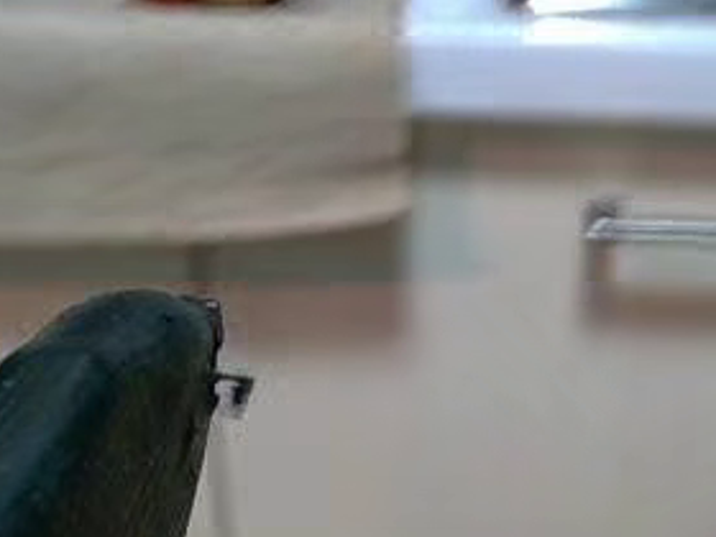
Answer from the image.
Along the camera's viewing axis, the point at x=630, y=141 is forty-four centimetres out.
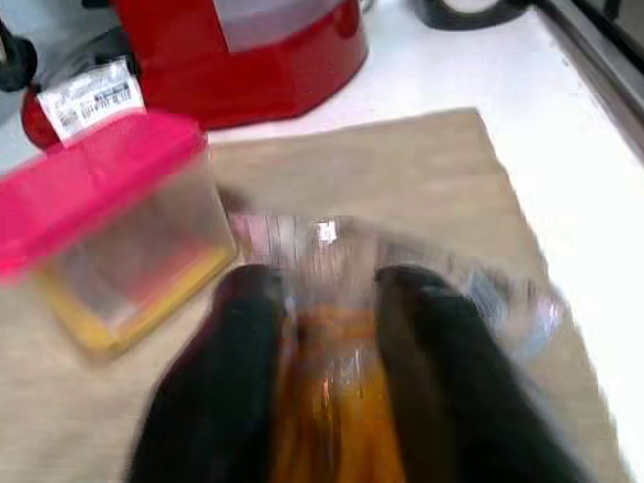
Along the camera's viewing axis, the point at x=185, y=273 is twenty-one centimetres out.
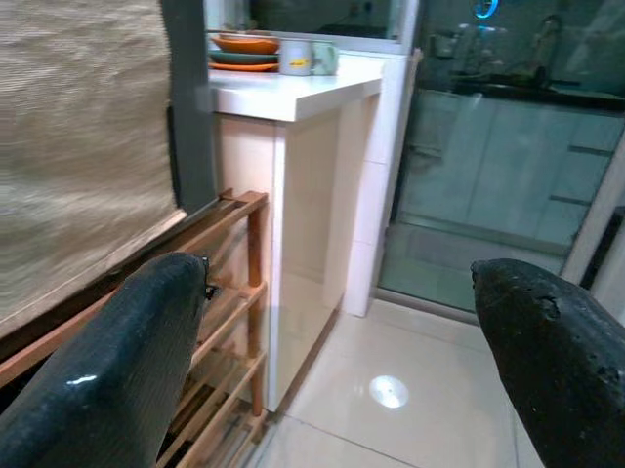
Along the camera's viewing axis, the point at x=216, y=137 is sixty-seven centimetres out.
